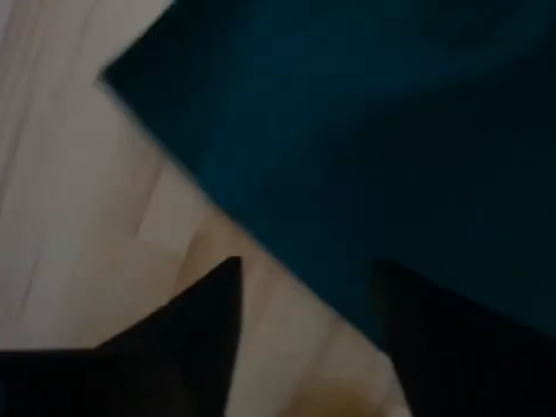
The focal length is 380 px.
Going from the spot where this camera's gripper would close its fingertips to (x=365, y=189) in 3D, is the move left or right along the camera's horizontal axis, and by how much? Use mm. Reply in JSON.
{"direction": "right", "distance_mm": 22}

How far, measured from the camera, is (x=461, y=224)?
0.130 m

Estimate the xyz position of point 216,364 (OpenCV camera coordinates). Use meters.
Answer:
(-0.012, 0.031, 0.074)

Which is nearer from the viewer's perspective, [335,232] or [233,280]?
[233,280]

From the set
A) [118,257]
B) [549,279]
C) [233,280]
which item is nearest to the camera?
[233,280]

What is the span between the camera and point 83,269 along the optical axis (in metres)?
0.158

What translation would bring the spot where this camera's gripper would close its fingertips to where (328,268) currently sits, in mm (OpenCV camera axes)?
(9, 2, 28)

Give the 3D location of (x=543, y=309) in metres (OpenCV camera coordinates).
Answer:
(0.092, 0.035, 0.128)

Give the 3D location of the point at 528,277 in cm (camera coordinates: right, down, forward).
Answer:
(8.6, 2.4, 12.9)

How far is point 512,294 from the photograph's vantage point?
129mm

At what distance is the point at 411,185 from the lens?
0.432 feet

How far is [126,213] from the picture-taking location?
6.12 inches

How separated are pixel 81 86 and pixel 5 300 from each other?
3.96 inches

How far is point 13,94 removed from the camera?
6.47 inches

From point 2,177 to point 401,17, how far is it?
177 mm

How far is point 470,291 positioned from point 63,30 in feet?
0.639

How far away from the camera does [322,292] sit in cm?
13.9

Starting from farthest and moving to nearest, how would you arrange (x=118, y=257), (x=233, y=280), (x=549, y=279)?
(x=118, y=257) → (x=549, y=279) → (x=233, y=280)

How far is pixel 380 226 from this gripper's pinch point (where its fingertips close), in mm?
39

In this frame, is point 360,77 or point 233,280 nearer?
point 233,280

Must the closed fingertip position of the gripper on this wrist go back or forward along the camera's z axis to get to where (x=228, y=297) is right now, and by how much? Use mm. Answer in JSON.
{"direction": "back", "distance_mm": 28}

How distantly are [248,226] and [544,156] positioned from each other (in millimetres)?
105

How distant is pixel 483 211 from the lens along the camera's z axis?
0.129m

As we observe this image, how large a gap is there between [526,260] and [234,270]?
10.2 centimetres

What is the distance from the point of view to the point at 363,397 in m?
0.140

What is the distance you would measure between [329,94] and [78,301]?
134 millimetres

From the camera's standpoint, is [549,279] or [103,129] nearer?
[549,279]
